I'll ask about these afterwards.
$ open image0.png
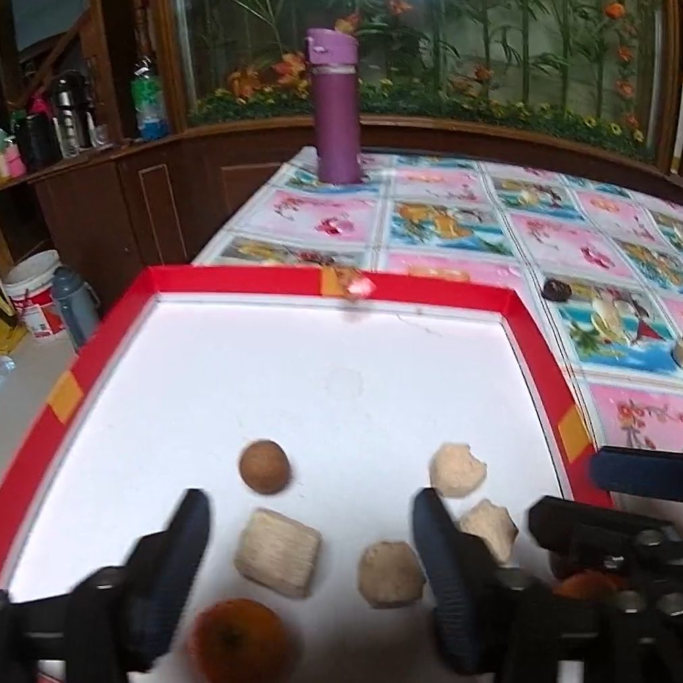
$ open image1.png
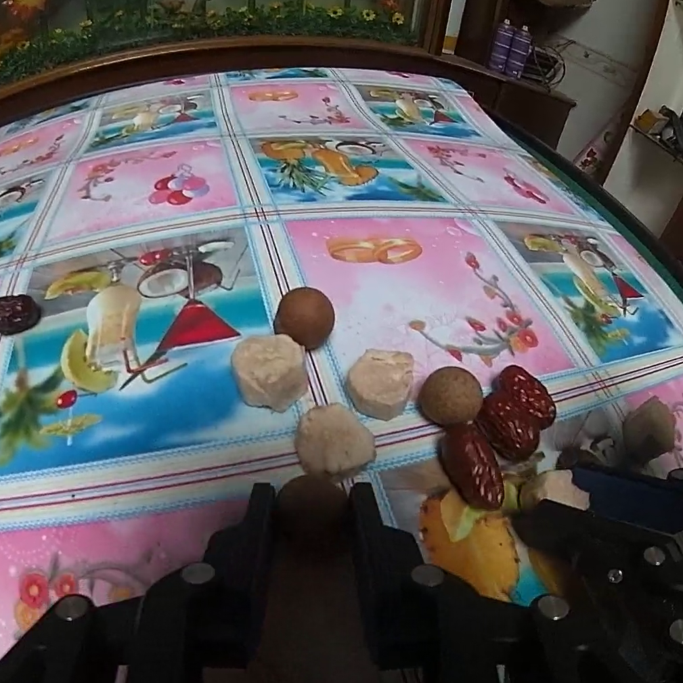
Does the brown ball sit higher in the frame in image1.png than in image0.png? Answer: yes
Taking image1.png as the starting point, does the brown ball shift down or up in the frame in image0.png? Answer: down
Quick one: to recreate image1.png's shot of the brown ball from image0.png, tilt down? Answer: yes
